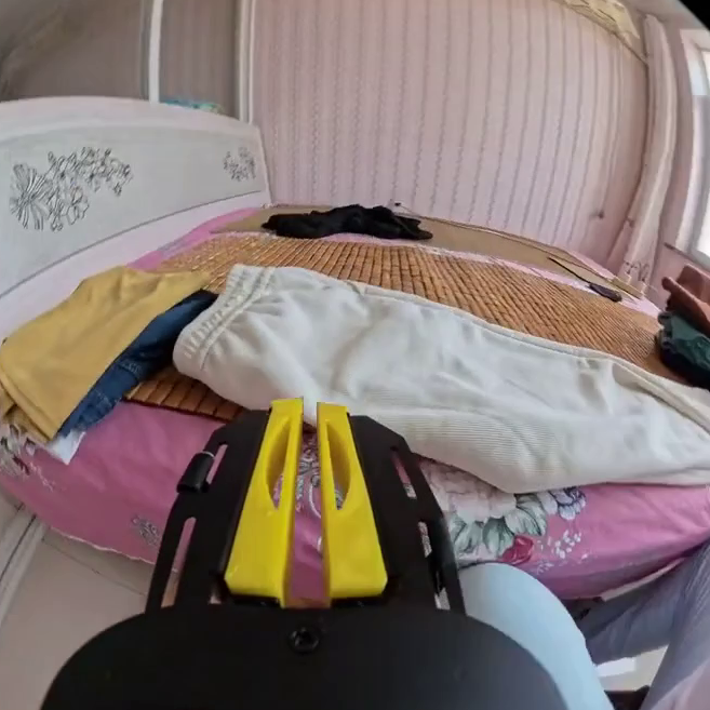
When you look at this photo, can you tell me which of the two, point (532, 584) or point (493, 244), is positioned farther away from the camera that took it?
point (493, 244)
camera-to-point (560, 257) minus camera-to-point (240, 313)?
~123.7 centimeters
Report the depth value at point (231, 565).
~5.4 centimeters
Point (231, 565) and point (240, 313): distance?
~35.5 centimeters
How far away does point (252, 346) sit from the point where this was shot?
~33.2 centimeters
